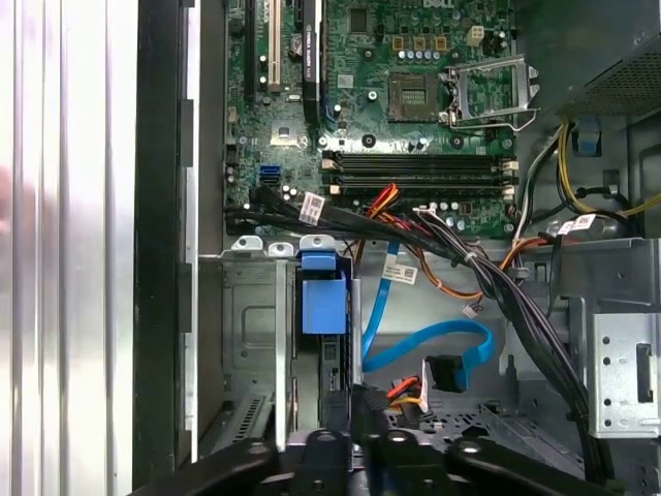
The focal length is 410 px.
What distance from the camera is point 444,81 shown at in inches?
13.64

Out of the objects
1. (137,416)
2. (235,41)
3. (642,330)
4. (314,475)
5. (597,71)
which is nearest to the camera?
(314,475)

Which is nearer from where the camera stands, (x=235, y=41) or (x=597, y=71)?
(x=597, y=71)

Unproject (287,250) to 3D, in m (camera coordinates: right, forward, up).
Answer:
(-0.019, 0.199, 0.001)

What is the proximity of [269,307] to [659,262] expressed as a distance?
26.6 cm

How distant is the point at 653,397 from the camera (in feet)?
0.650

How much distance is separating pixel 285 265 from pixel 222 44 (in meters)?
0.235

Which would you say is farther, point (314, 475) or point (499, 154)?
point (499, 154)

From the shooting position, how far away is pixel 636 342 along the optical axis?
199mm

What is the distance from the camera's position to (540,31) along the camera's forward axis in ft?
1.048

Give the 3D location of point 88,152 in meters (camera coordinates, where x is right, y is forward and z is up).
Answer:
(-0.211, 0.357, 0.088)

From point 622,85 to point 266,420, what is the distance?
330mm

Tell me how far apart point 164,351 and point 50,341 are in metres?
0.243

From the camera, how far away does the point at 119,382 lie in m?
0.353

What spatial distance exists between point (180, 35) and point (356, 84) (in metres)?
0.189

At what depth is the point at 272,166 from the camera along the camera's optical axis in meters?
0.335

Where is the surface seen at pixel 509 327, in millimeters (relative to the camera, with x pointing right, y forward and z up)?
(133, 298, -54)

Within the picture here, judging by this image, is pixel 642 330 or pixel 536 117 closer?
pixel 642 330

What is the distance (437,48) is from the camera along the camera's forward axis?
1.130 feet

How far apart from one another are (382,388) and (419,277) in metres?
0.101

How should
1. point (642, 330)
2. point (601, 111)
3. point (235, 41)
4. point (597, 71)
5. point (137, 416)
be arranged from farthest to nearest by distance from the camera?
point (235, 41) → point (601, 111) → point (597, 71) → point (642, 330) → point (137, 416)

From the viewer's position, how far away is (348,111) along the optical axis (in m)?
0.345

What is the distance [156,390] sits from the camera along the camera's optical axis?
0.179 m
